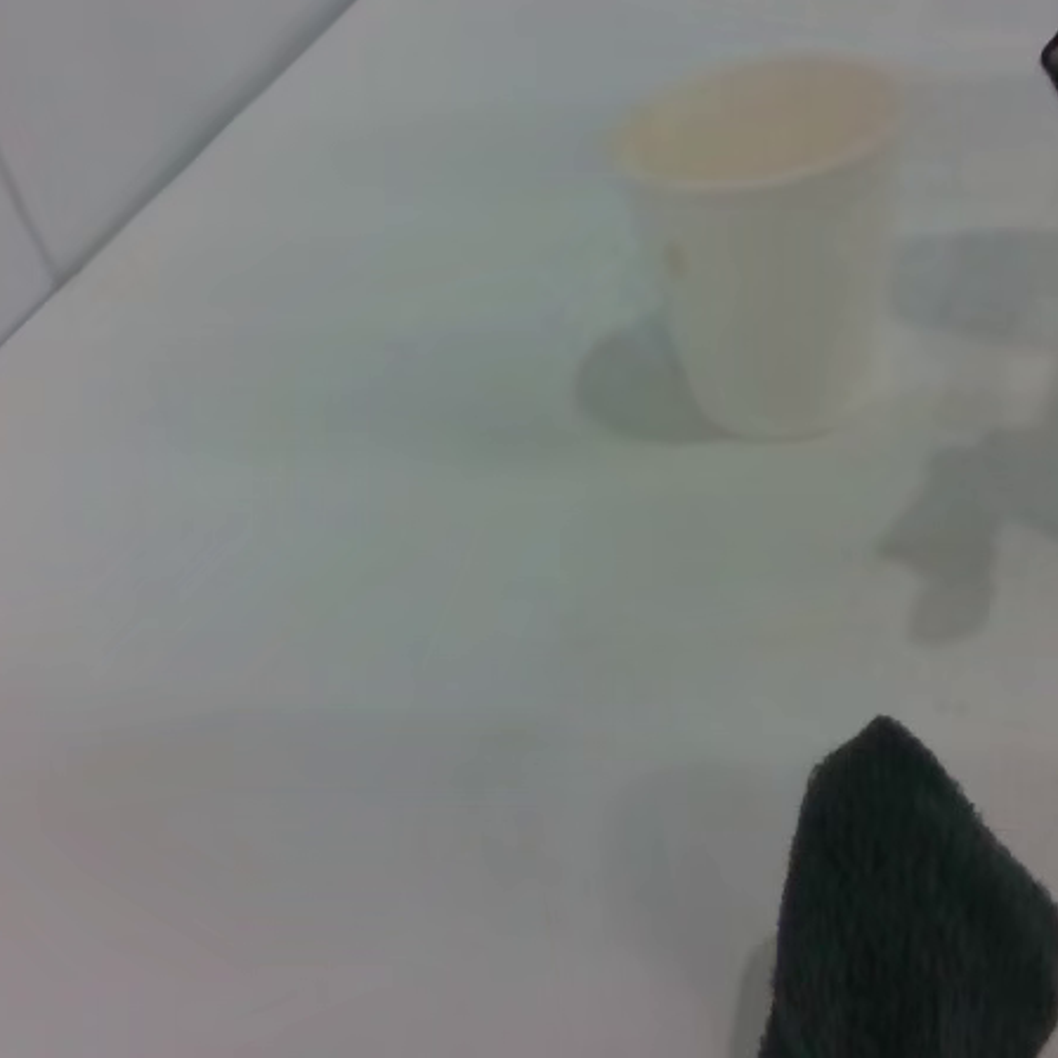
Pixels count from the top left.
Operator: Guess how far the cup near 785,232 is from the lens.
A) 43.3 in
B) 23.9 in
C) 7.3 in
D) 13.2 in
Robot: D)
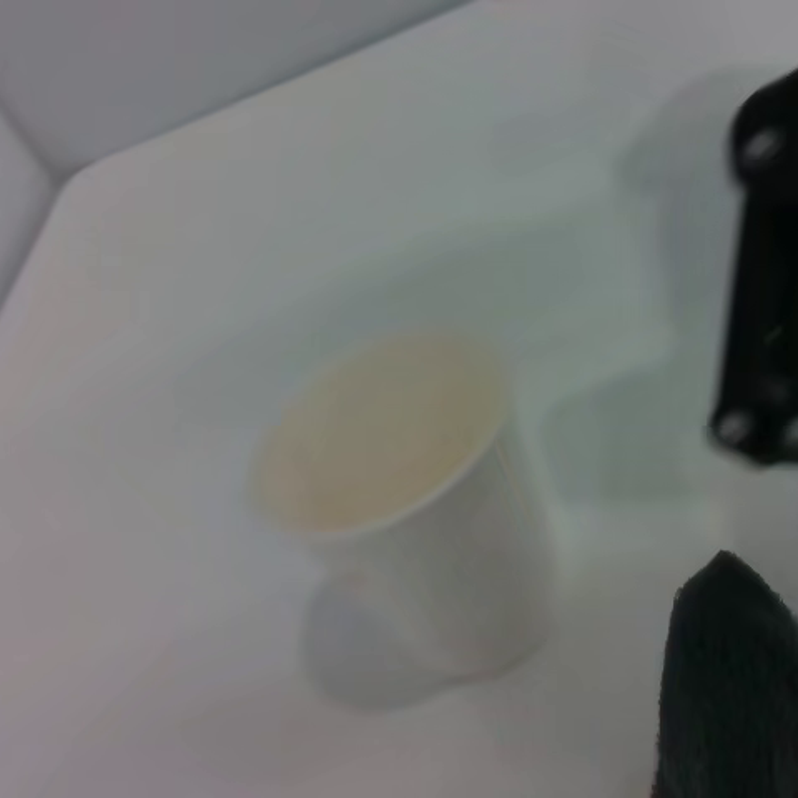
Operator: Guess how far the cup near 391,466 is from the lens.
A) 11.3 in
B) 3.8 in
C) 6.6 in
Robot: A)
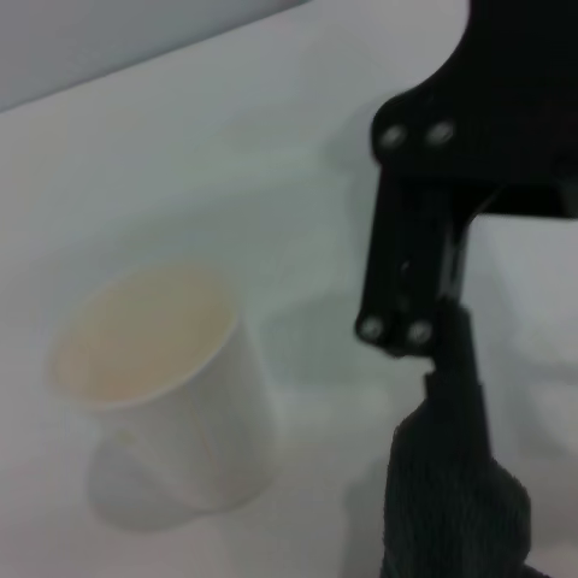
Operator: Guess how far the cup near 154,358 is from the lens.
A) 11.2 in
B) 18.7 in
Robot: A)
